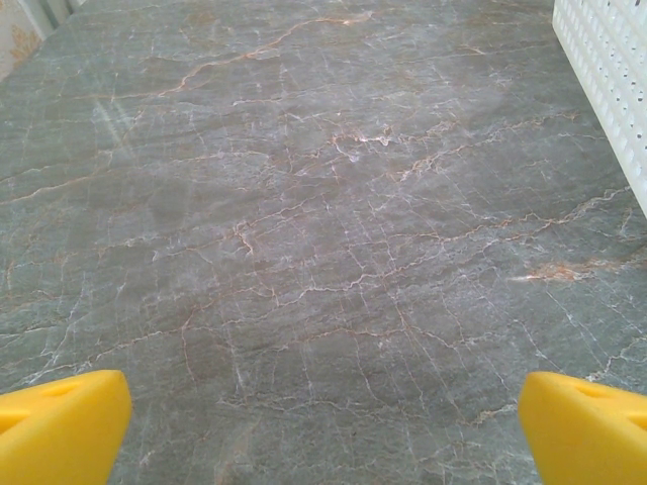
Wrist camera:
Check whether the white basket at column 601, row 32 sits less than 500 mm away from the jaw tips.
Yep.
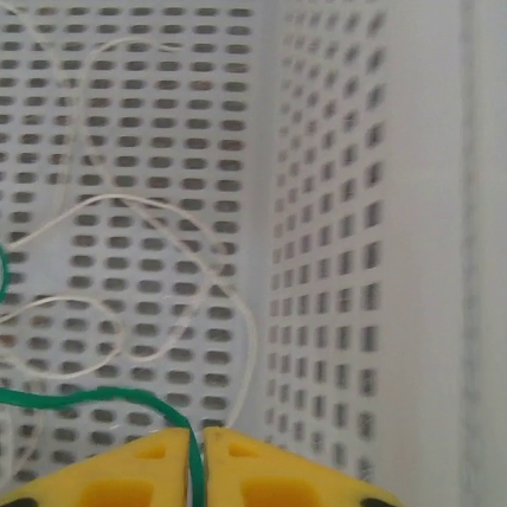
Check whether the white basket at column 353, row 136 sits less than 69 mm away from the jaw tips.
Nope.
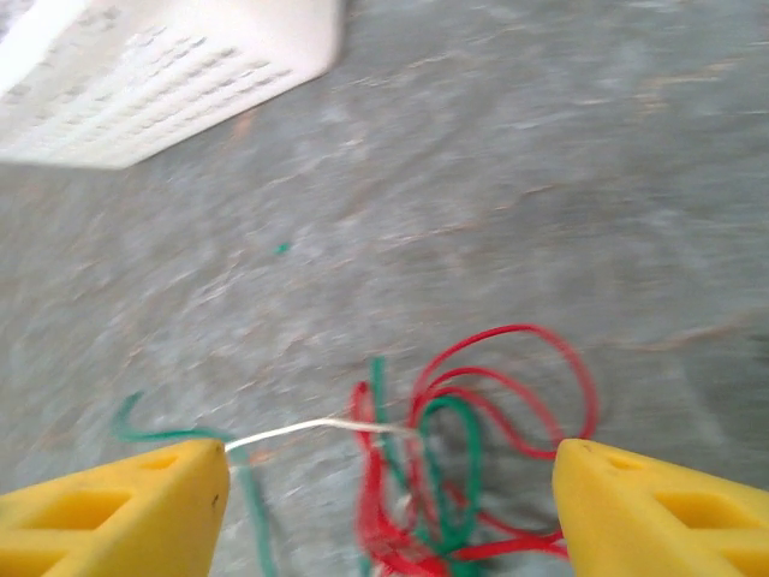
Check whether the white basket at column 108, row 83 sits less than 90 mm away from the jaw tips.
Nope.
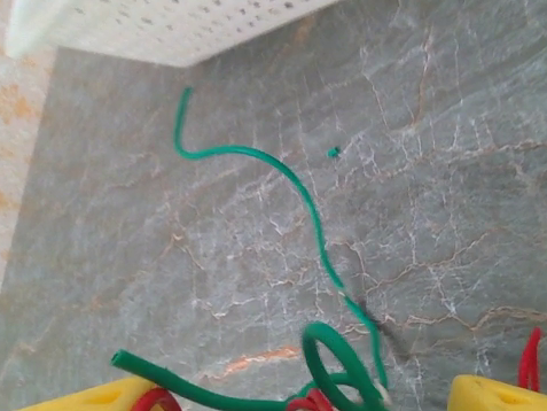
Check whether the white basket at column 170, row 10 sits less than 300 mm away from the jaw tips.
Yep.
